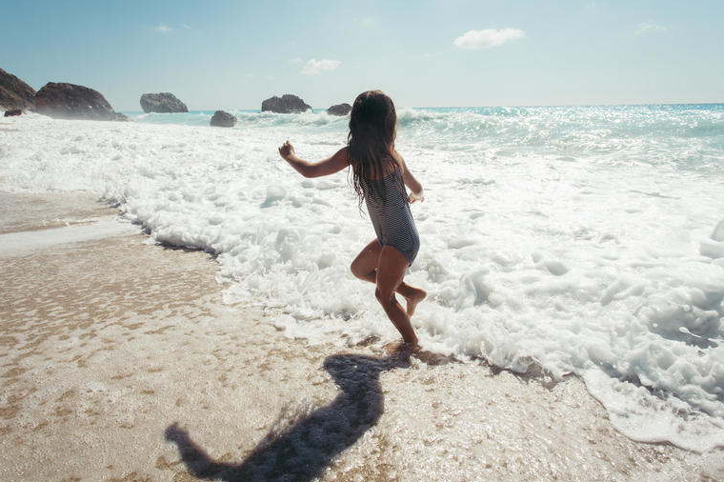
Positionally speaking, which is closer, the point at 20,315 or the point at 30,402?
the point at 30,402

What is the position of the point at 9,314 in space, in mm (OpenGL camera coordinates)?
(-2396, -498, -2575)

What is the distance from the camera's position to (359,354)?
2.35 m

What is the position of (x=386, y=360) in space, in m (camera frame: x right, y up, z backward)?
(0.14, -0.70, -2.29)

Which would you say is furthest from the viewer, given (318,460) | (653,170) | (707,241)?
(653,170)

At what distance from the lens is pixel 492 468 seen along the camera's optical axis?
1550mm

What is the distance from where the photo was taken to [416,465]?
1.55 m

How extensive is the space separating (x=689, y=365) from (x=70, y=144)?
12295mm

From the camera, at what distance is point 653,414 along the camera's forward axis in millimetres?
1864

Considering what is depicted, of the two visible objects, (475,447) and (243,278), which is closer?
(475,447)

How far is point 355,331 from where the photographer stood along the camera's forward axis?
262 centimetres

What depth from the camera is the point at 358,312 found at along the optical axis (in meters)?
2.81

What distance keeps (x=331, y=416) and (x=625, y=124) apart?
19.6m

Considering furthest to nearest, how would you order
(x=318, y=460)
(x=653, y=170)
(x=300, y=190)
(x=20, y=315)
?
1. (x=653, y=170)
2. (x=300, y=190)
3. (x=20, y=315)
4. (x=318, y=460)

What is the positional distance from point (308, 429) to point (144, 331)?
1391 mm

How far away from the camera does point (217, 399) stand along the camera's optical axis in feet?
6.19

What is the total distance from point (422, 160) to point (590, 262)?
629 cm

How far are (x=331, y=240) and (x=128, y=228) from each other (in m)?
2.72

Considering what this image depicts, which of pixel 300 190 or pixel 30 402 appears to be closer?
pixel 30 402

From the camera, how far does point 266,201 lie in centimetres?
507

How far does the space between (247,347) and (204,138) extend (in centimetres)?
1091

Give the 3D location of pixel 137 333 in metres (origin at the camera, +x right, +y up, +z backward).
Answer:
(-1.43, -0.59, -2.43)

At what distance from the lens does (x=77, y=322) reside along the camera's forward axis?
2.52m
